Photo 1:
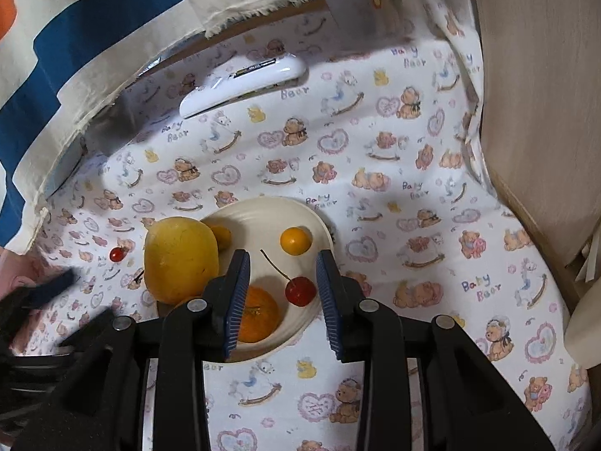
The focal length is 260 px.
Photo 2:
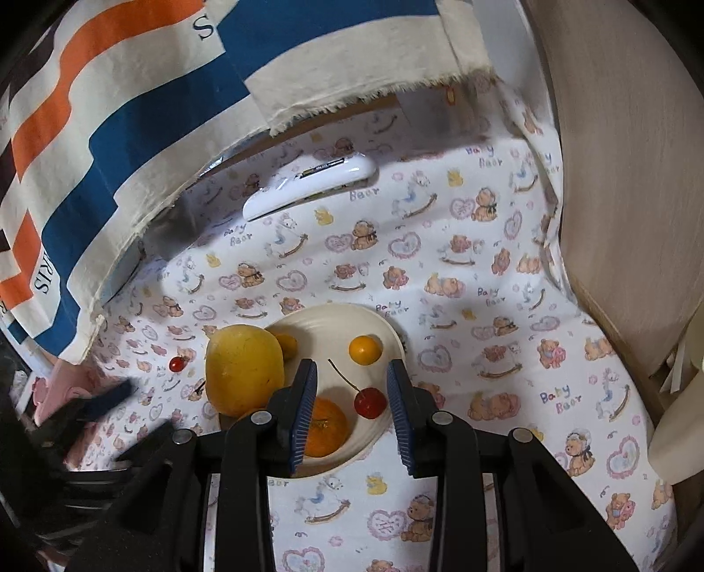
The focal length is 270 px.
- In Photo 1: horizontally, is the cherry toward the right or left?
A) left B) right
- A
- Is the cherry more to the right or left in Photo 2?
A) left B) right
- A
